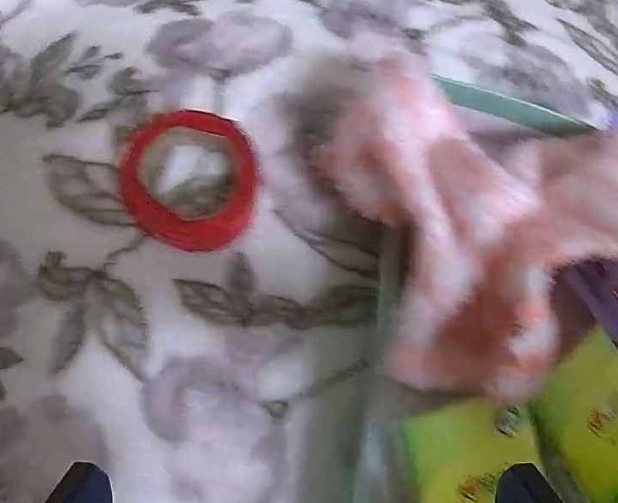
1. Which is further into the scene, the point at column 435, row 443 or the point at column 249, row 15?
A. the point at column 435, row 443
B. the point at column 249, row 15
B
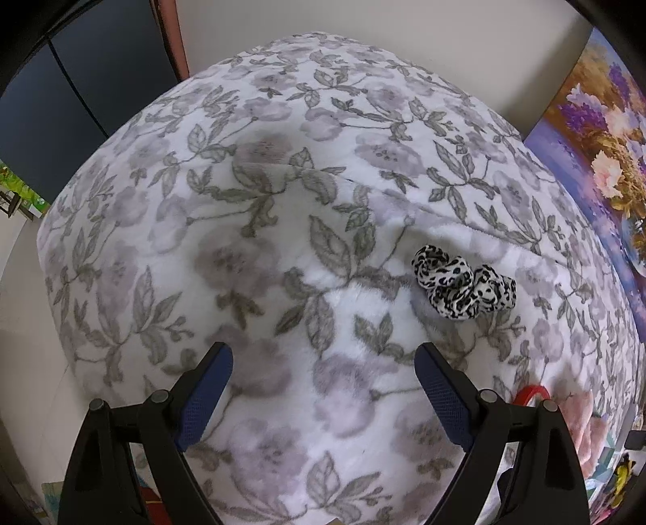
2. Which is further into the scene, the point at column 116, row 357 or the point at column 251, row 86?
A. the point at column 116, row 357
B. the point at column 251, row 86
B
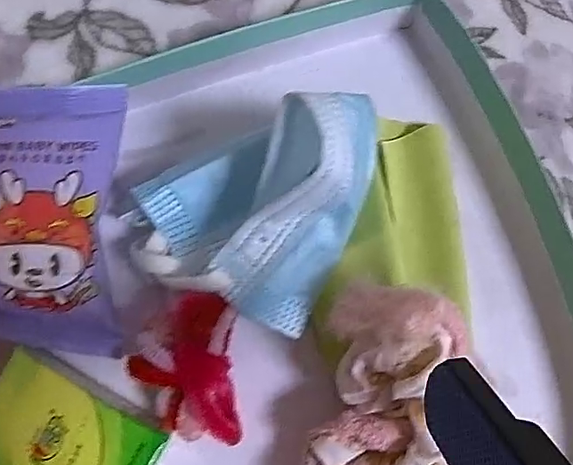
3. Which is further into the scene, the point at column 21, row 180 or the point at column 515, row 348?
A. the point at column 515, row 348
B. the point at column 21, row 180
A
